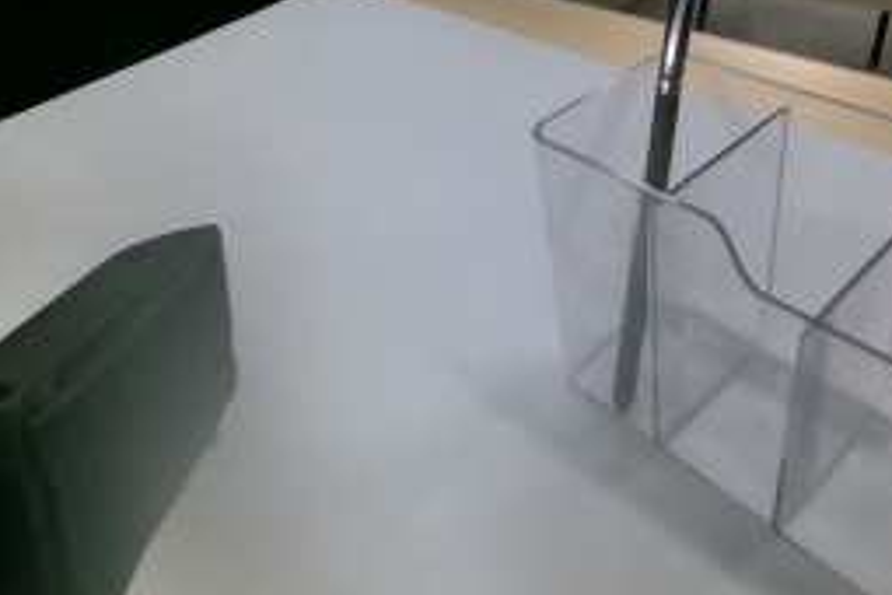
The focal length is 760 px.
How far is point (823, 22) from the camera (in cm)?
185.3
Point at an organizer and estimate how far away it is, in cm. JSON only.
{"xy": [718, 299], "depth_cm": 17.7}
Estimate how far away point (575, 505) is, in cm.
22.4
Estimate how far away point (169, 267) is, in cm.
7.7
